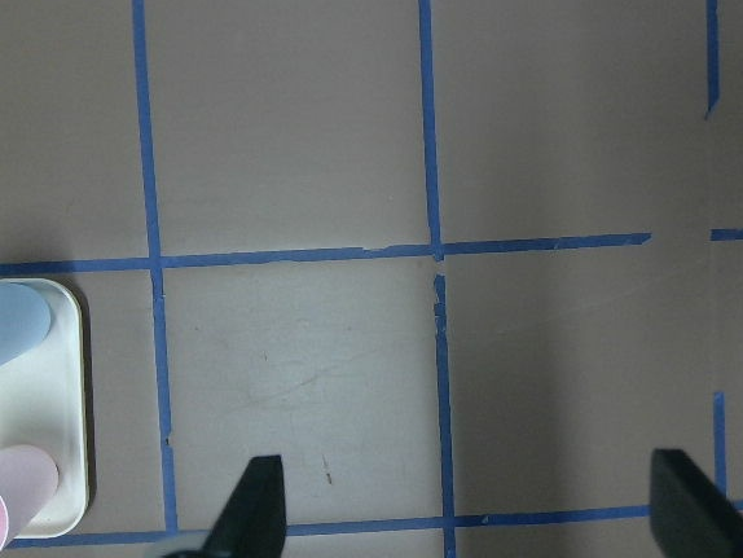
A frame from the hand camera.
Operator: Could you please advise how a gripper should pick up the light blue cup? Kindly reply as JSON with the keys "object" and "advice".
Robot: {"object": "light blue cup", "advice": "Close the fingers gently around its sides, and lift it slowly so that it clears the rim of the tray."}
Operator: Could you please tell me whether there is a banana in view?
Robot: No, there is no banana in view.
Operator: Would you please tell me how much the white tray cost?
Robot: Sorry, I can't tell from the photo.
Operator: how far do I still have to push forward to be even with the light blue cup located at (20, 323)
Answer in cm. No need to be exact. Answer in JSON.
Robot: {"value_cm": 29}
